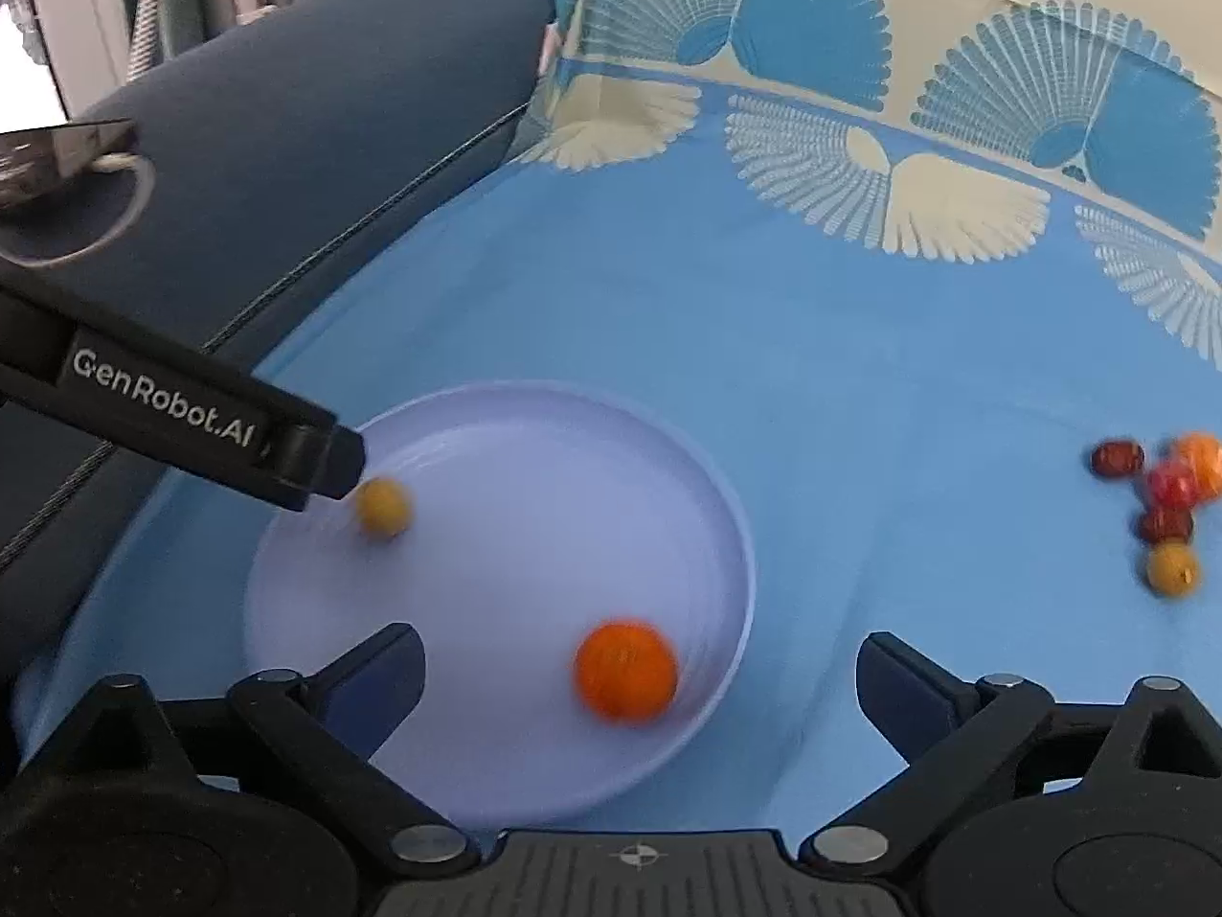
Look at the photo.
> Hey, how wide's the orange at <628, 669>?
3.7 cm
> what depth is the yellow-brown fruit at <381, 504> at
28.6 cm
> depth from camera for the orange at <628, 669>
23.5 cm
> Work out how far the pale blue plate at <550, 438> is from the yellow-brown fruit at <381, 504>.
8.2 cm
